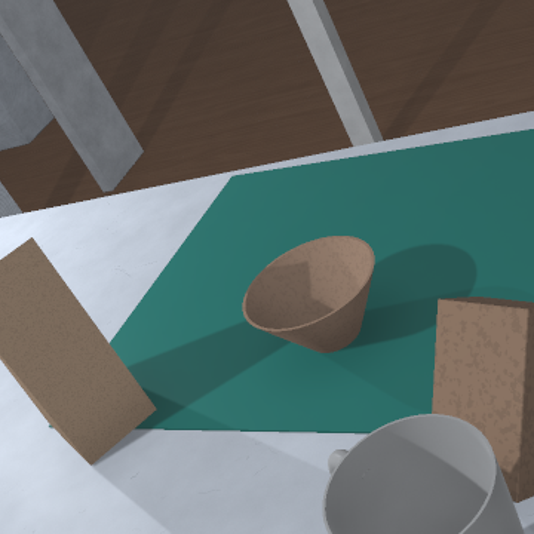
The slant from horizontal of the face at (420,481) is 87°.
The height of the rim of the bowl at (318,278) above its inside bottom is 4.6 cm.
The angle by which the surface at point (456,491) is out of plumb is 3°.
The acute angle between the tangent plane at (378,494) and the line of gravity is 3°.
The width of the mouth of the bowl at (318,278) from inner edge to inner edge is 9.2 cm.
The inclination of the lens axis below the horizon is 30°.
